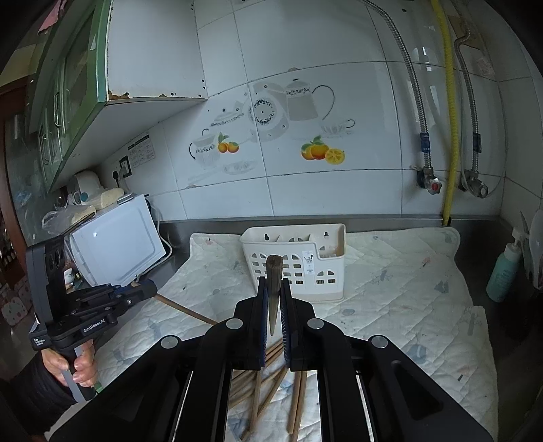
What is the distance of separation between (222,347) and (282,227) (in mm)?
359

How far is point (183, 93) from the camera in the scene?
0.38 meters

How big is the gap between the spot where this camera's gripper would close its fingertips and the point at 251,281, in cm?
38.2

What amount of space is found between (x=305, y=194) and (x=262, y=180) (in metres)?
0.12

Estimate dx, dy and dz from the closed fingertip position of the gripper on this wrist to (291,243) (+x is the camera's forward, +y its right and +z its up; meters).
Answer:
(0.224, 0.034, 0.016)

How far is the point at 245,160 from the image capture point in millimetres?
518

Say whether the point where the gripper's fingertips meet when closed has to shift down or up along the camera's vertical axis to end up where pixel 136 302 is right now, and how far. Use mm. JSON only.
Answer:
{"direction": "down", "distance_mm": 43}

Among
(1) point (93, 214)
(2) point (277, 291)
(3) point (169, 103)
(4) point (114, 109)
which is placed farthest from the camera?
(1) point (93, 214)

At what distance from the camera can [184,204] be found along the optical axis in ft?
2.19

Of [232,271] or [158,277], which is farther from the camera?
[158,277]

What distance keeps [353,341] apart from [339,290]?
1.085 feet

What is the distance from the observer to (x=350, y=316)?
0.34 metres

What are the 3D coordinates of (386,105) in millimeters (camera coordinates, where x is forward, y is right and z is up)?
(335, 246, 267)

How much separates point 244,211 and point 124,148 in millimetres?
613

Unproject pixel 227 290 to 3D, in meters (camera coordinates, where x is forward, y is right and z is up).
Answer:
(0.481, -0.103, -0.141)

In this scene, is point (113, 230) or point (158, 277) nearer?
point (113, 230)

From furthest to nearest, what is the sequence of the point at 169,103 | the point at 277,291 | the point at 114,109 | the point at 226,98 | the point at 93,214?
the point at 93,214 → the point at 226,98 → the point at 169,103 → the point at 114,109 → the point at 277,291

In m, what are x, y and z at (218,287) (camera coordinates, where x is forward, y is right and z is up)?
(0.499, -0.131, -0.140)

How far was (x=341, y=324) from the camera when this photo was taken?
334 mm

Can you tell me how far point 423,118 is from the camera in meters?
0.28

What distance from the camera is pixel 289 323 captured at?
0.08 meters

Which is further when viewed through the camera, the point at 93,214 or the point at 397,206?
the point at 93,214

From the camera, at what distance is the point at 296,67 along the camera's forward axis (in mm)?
363

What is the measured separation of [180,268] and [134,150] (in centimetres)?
50.0

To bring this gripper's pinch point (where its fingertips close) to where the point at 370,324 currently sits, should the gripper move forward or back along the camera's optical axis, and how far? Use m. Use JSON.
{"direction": "forward", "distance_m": 0.186}

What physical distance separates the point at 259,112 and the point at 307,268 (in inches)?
14.65

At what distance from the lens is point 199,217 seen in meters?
0.67
